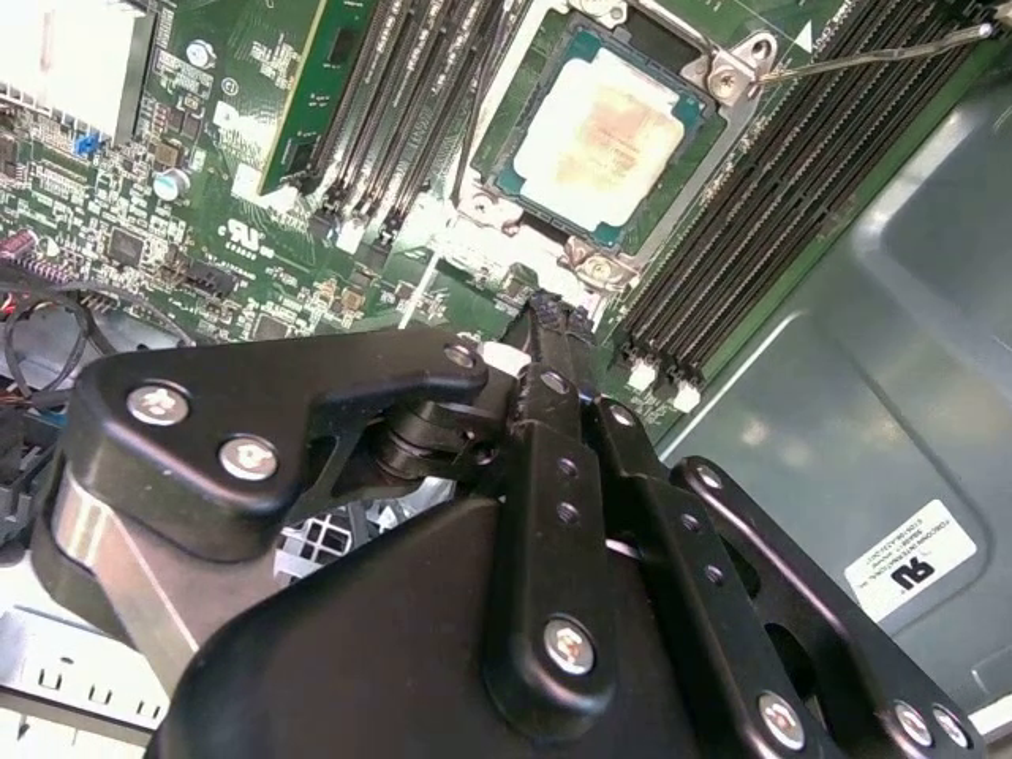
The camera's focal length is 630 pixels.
**Can you estimate how wide the cpu actually is?**
4.3 centimetres.

**From where this photo was taken, how far away is the motherboard?**
21.3 centimetres.

**I want to know how far the cpu is from the camera.**
19.4 centimetres.

